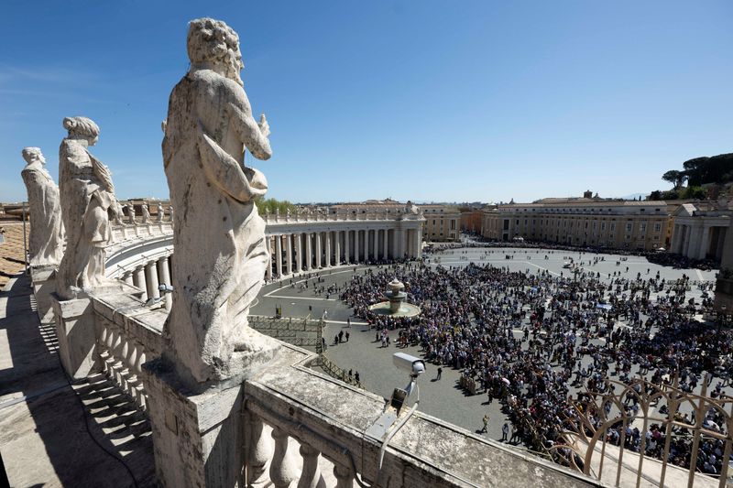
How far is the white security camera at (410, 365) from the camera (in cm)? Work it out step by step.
Endpoints: (392, 359), (425, 370)
Actual size ≈ 27.1 cm
Apparent size = √((425 - 392)² + (370 - 359)²) = 35 px
Focal length ≈ 350 px
Distance from the camera = focal length · actual size / apparent size = 350 · 27.1 / 35 = 271.0 cm
